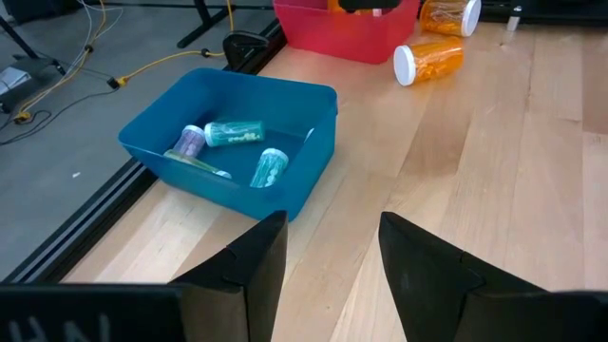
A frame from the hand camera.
What's the along-axis gap between the gripper tips and the blue bin at column 284, row 104?
a) 5 inches b) 9 inches c) 16 inches d) 26 inches
b
The blue bin at column 284, row 104 right of the gripper?
a) Yes b) No
b
